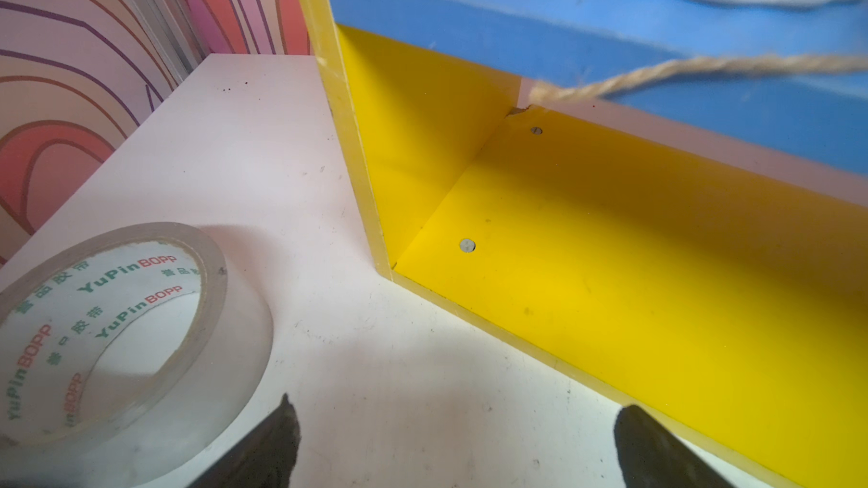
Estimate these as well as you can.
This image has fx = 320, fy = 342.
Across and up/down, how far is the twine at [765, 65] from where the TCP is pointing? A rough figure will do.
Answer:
right: 2 inches, then up: 3 inches
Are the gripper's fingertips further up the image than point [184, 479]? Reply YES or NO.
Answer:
YES
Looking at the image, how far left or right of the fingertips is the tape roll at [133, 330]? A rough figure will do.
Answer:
left: 7 inches
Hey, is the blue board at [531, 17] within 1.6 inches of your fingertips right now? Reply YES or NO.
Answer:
NO
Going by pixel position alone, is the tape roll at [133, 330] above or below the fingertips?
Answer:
above
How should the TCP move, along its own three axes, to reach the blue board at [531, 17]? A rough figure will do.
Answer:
right: 1 inch, then up: 4 inches, then forward: 1 inch
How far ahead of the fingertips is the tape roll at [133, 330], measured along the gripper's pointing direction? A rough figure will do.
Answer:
3 inches
